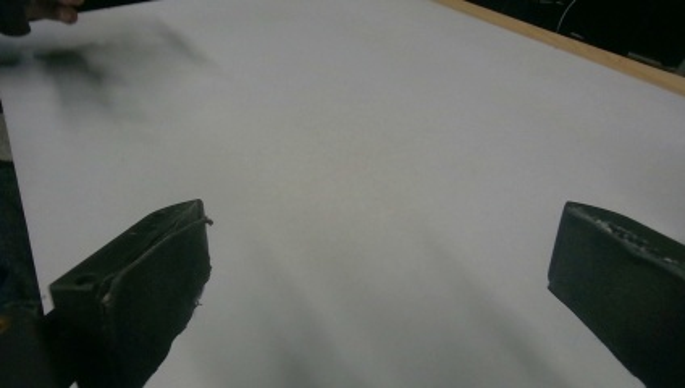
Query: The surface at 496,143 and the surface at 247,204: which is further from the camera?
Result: The surface at 496,143.
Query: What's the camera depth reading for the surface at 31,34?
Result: Around 0.389 meters.
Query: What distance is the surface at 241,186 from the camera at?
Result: Around 0.235 meters.
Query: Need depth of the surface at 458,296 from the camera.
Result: Around 0.183 meters.
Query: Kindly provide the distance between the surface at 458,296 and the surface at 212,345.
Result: Around 0.124 meters.
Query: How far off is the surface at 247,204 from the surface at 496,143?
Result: Around 0.193 meters.
